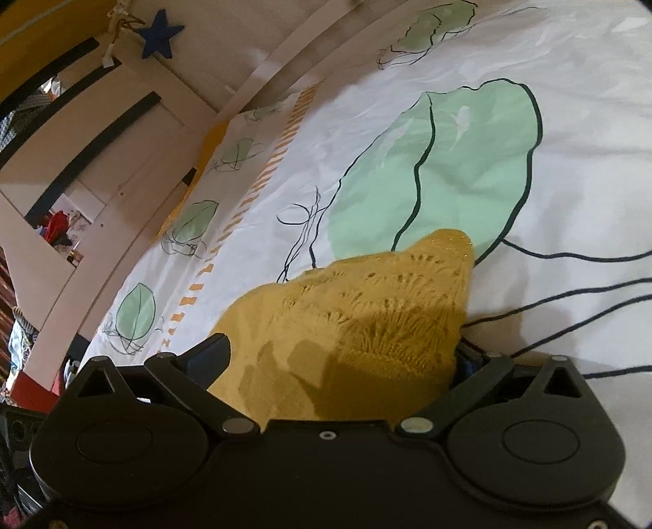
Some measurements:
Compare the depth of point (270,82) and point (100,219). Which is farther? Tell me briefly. Point (270,82), by depth.
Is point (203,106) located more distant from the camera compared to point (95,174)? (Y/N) Y.
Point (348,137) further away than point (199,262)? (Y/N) N.
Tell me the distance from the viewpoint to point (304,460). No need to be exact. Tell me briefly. It's roughly 0.05 m from the lens.
